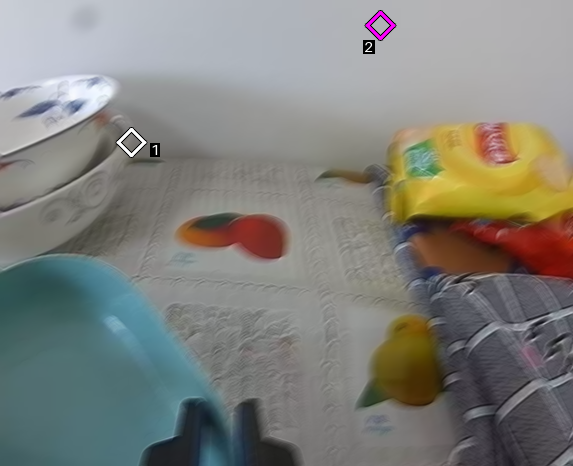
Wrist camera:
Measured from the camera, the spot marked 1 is 37.5 centimeters away.
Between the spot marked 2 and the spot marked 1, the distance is 28.1 centimeters.
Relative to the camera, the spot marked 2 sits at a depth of 33.3 centimeters.
